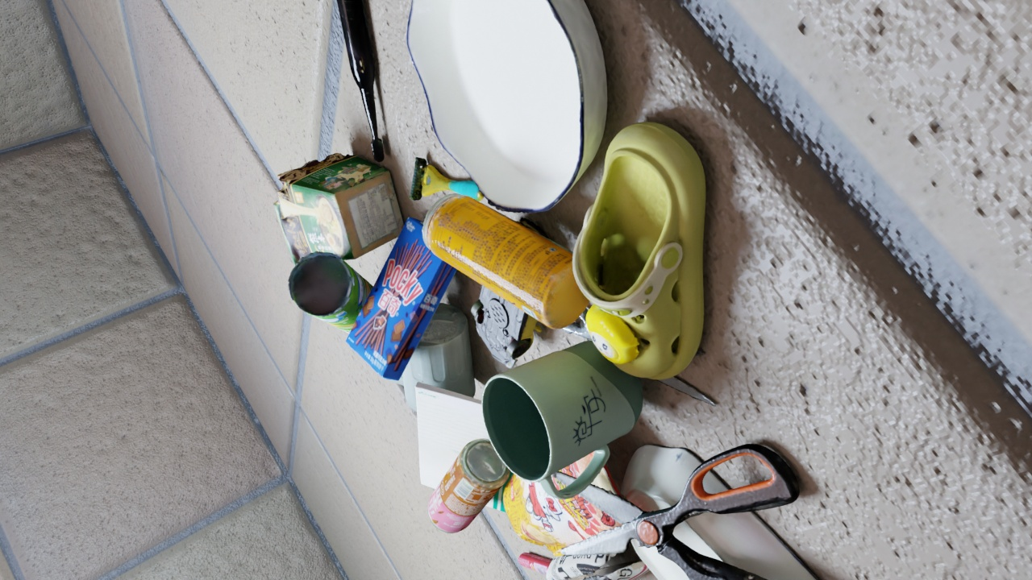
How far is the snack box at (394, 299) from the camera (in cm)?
78.1
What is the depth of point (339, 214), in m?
0.797
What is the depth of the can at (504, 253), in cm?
58.4
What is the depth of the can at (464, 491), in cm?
83.1
